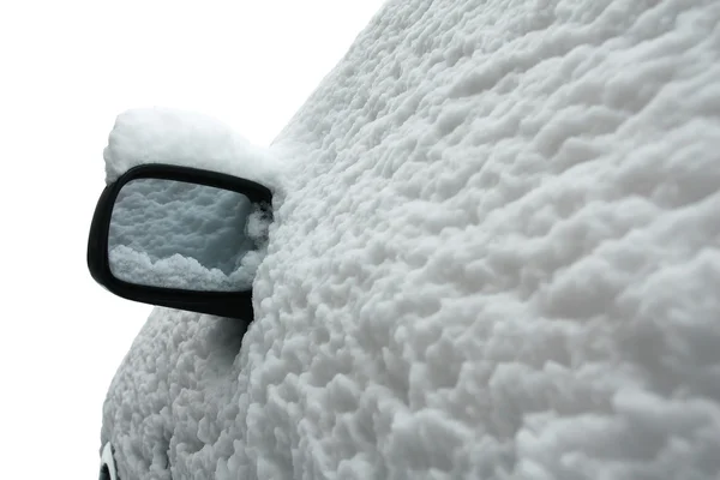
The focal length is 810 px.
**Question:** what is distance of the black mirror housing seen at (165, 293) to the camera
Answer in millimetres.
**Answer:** 852 millimetres

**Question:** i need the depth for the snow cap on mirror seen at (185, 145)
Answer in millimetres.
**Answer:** 855 millimetres

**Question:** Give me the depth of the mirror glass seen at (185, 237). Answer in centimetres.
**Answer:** 93 centimetres

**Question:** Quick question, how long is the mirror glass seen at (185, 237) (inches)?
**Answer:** 7 inches

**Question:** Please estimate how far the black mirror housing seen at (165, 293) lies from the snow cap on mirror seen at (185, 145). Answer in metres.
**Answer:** 0.16 metres

